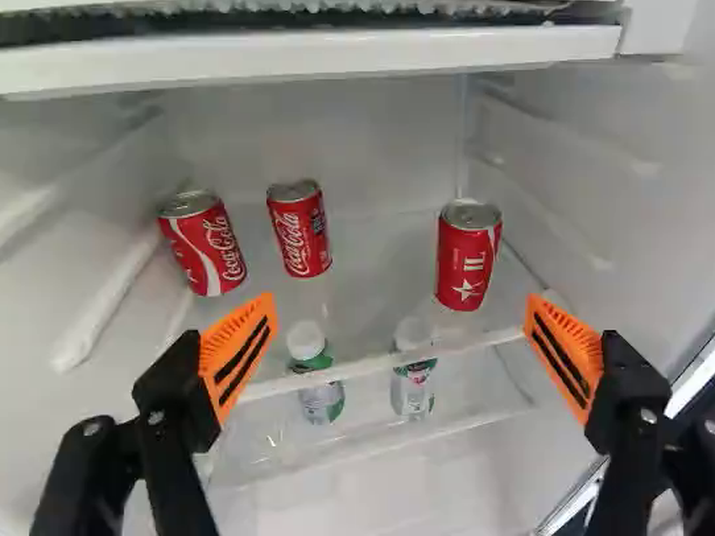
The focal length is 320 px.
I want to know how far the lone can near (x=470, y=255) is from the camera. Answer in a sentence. The estimated depth of the lone can near (x=470, y=255) from the camera is 11.0 inches.
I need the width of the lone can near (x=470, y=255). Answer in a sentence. The span of the lone can near (x=470, y=255) from edge to edge is 2.2 inches.
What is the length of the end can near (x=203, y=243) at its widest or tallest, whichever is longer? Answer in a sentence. Physically, the end can near (x=203, y=243) is about 4.4 inches in length.
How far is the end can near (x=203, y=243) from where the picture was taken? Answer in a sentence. From the viewpoint of this photo, the end can near (x=203, y=243) is 12.0 inches away.
